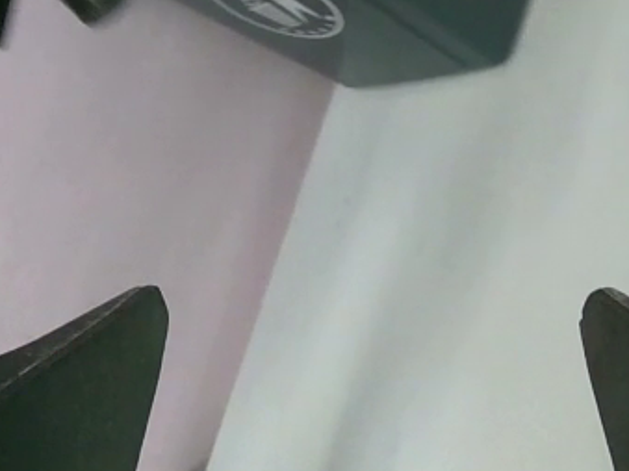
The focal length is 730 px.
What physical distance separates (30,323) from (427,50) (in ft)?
1.602

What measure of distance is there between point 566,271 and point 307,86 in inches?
20.00

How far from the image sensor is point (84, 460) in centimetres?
11.6

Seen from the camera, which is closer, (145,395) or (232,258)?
(145,395)

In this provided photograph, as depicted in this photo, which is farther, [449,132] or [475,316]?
[449,132]

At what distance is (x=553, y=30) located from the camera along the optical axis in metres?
0.639

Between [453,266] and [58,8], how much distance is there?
0.491 meters

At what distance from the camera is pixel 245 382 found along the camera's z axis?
33.25 inches

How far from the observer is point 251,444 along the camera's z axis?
79.6cm

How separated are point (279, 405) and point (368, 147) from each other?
297 mm

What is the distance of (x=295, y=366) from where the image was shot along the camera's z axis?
0.778 m

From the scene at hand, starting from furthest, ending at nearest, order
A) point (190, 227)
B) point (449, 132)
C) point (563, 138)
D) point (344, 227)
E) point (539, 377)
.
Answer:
1. point (190, 227)
2. point (344, 227)
3. point (449, 132)
4. point (563, 138)
5. point (539, 377)

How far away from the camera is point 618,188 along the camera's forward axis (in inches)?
20.68

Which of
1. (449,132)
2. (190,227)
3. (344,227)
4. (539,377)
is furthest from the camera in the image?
(190,227)

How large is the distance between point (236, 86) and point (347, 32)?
24.3 cm

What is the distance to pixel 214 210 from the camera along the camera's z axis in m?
0.883

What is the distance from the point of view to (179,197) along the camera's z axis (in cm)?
85.8

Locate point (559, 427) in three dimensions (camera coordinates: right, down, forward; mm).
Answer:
(172, 135, 499)

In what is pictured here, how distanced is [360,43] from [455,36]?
0.355ft

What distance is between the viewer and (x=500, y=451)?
532 millimetres

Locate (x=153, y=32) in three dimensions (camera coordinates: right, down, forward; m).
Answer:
(-0.181, -0.230, 0.833)

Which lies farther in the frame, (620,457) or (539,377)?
(539,377)

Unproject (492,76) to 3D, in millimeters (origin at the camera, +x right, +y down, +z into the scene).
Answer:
(172, -153, 685)
